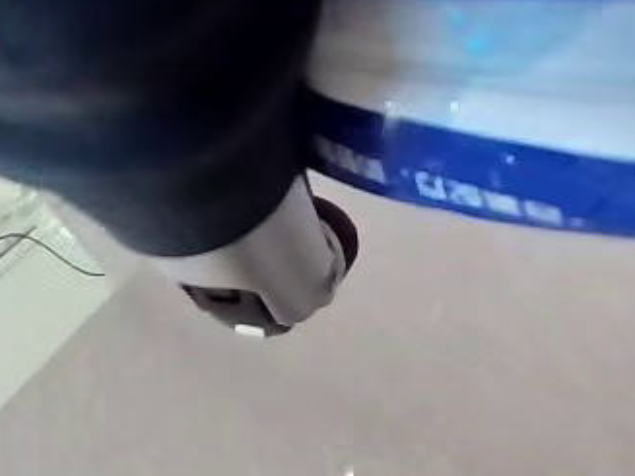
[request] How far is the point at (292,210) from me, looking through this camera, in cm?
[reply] 8.0 centimetres
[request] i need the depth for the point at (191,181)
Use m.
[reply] 0.064 metres
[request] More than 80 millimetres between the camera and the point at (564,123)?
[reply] No
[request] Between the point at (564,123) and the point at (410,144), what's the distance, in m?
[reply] 0.015 metres
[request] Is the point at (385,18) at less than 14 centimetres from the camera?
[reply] Yes
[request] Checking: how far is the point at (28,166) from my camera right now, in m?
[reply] 0.062 metres
